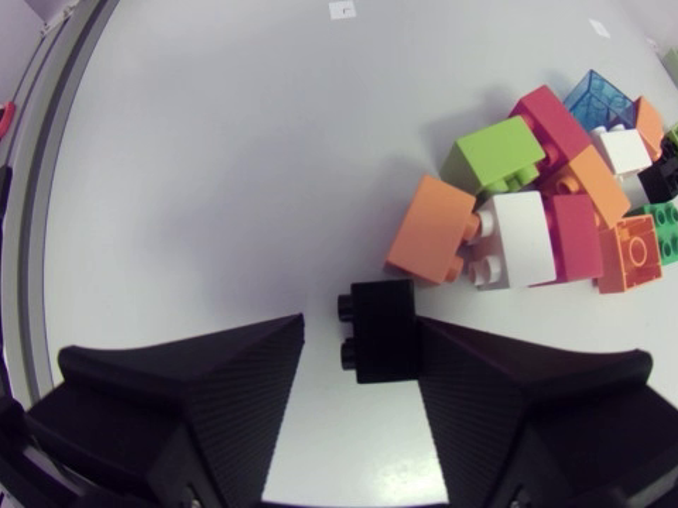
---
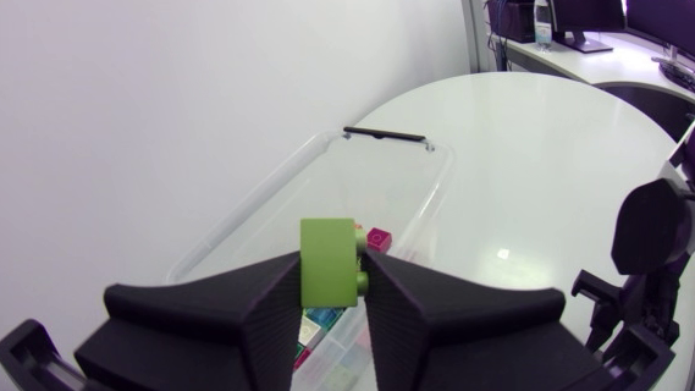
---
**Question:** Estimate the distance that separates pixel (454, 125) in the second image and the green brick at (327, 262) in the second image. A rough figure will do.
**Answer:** 61 centimetres

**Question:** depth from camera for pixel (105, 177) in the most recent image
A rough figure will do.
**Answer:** 33 centimetres

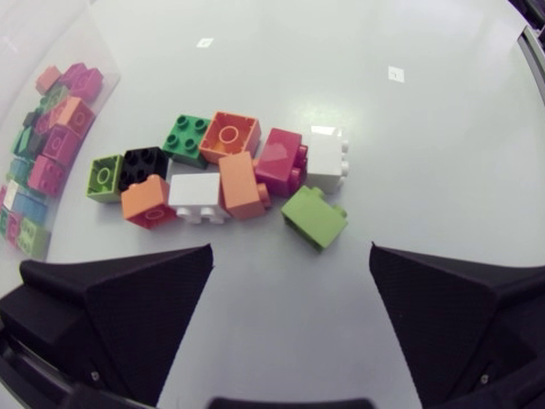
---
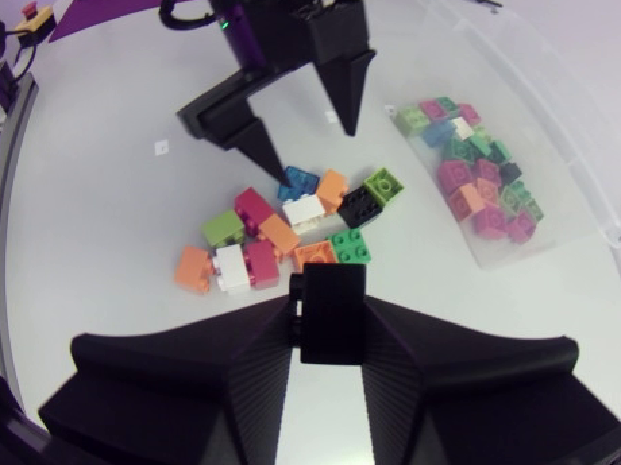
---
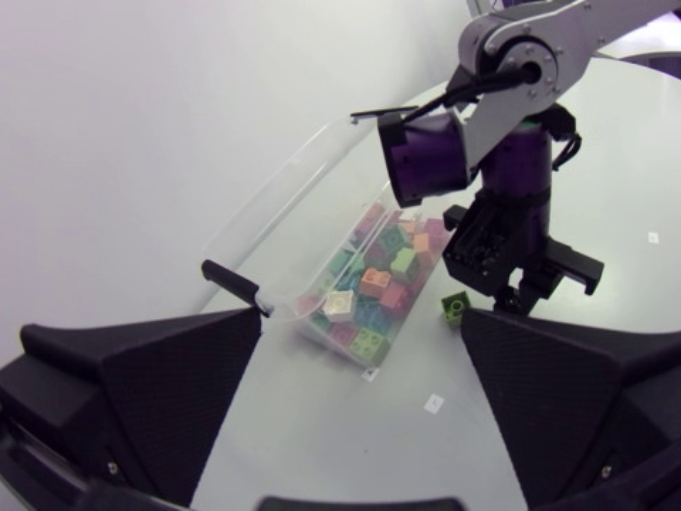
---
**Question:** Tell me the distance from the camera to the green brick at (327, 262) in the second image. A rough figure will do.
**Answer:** 9 centimetres

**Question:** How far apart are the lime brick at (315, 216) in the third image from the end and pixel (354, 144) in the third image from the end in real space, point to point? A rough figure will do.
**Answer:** 8 centimetres

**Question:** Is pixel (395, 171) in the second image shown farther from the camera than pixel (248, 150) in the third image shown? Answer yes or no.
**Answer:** Yes

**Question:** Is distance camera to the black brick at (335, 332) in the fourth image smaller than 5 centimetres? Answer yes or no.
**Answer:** No

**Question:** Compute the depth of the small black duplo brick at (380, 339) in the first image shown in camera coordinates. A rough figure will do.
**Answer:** 9 centimetres

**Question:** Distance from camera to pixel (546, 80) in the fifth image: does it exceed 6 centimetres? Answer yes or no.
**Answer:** Yes

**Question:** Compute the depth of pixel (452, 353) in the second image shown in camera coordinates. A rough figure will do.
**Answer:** 4 centimetres

